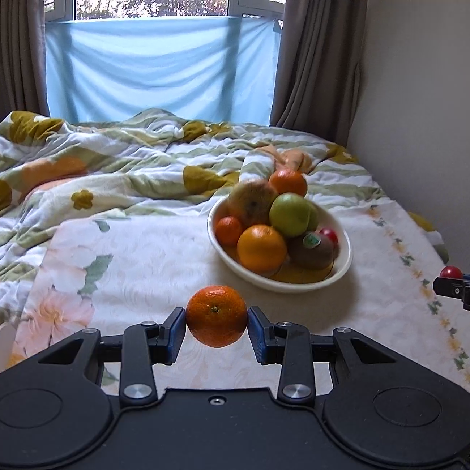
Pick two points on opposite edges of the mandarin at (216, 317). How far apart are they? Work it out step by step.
Physical span: about 3.3 cm
Endpoints: (216, 285), (216, 347)
Span in the image = 347 - 285 = 62 px
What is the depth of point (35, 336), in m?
0.235
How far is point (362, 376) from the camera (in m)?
0.062
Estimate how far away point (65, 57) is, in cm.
99.5
